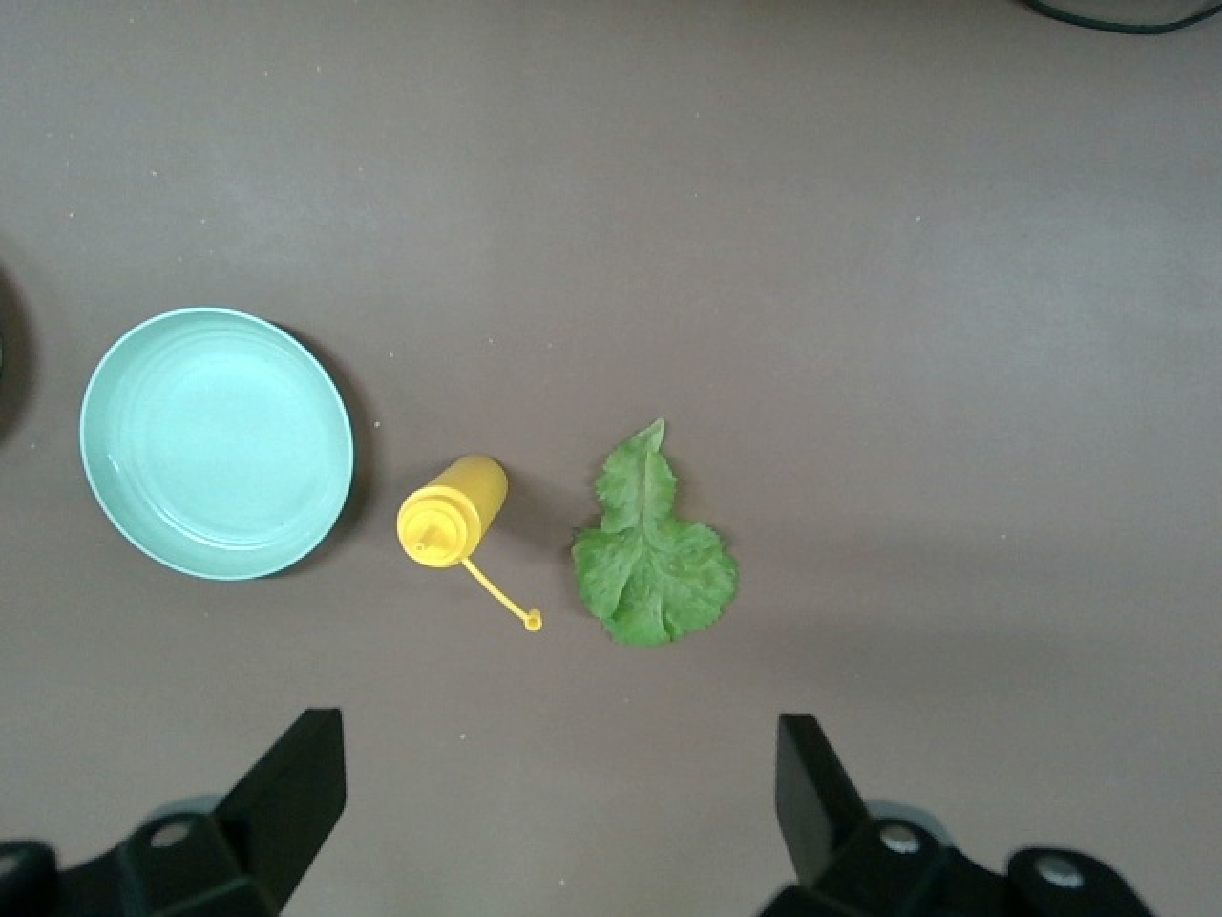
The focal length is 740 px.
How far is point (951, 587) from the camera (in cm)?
56.4
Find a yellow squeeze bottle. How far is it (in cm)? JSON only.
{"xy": [443, 524], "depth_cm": 40.6}
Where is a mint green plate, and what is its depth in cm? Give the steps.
Pixel: (214, 421)
Edge pixels: (116, 343), (316, 543)
Span in the image = √((316 - 116)² + (543 - 343)²) = 283 px
Real span ≈ 19.8 cm
Distance from the camera = focal length · real span / span in the image = 740 · 19.8 / 283 = 51.8 cm
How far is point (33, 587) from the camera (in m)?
0.575
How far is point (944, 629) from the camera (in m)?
0.569
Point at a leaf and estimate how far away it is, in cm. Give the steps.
Pixel: (655, 574)
Edge pixels: (603, 471), (685, 633)
Span in the image = √((685 - 603)² + (633 - 471)²) = 182 px
Real span ≈ 14.0 cm
Distance from the camera = focal length · real span / span in the image = 740 · 14.0 / 182 = 56.9 cm
